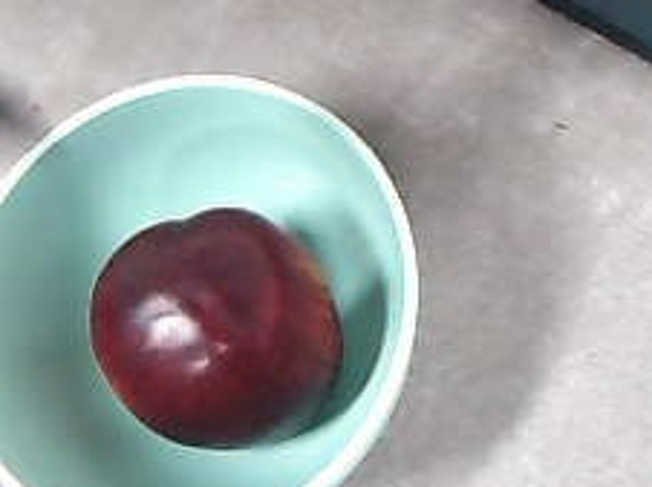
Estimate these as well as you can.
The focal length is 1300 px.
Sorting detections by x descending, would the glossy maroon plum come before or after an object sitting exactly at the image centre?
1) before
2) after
2

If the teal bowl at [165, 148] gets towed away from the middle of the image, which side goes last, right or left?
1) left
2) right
2

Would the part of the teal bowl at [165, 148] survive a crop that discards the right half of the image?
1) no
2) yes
2

